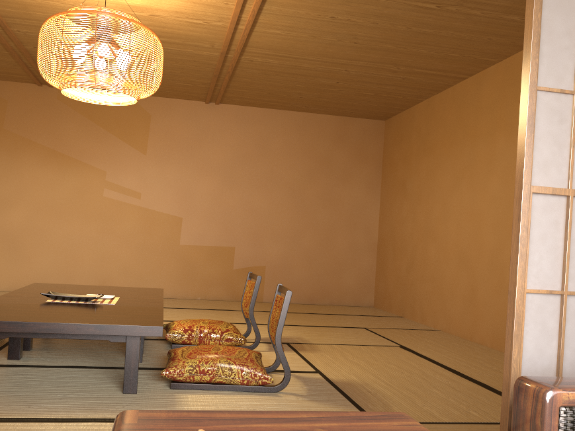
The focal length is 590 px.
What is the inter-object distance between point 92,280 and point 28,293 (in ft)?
11.2

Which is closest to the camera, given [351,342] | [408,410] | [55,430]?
[55,430]

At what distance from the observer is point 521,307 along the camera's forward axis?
1690 mm

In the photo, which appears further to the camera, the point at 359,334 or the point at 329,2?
the point at 359,334

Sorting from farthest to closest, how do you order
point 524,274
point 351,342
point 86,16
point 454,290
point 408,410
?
point 454,290
point 351,342
point 86,16
point 408,410
point 524,274

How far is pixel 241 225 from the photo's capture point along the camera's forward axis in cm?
750

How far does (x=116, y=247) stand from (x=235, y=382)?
4563 mm

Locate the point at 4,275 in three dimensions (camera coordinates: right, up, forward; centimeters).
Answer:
(-337, -72, 690)

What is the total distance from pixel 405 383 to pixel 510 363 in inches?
73.9

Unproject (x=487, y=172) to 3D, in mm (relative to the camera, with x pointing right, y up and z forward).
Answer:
(1789, 386, 5315)

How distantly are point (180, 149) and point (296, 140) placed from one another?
4.88ft

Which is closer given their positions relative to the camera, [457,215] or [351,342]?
[351,342]

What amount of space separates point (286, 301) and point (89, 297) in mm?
1270

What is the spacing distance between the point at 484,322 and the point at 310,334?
1526 mm

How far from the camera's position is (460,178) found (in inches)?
228

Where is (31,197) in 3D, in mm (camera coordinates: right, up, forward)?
(-3072, 210, 6989)

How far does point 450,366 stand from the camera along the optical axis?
409cm

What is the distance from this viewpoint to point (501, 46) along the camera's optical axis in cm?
488

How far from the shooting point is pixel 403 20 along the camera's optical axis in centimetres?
445

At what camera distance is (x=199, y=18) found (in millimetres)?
4641

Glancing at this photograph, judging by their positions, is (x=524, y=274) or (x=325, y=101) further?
(x=325, y=101)

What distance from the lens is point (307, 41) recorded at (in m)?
5.01

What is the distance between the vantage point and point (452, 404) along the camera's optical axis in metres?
3.07
